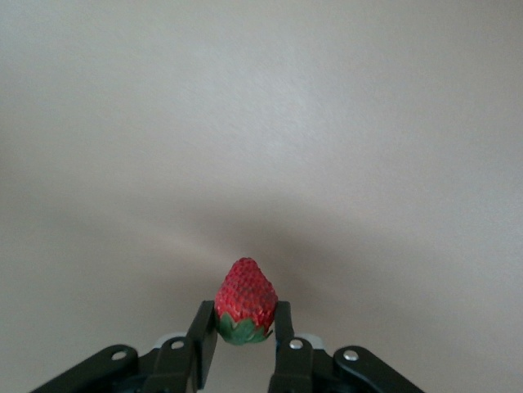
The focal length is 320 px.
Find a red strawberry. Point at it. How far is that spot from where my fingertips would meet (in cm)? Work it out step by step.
Where the fingertips would meet: at (244, 320), depth ≈ 16.4 cm
Red strawberry: at (246, 299), depth ≈ 14.5 cm
Forward = object depth − fingertip depth = 14.5 − 16.4 = -1.9 cm
Right of the fingertips ≈ 0.2 cm
Down from the fingertips ≈ -1.7 cm
Total distance = √(forward² + right² + down²) = √((-1.9)² + 0.2² + (-1.7)²) = 2.6 cm
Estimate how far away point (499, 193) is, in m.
0.25
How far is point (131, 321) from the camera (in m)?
0.28
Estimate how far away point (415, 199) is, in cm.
25.4
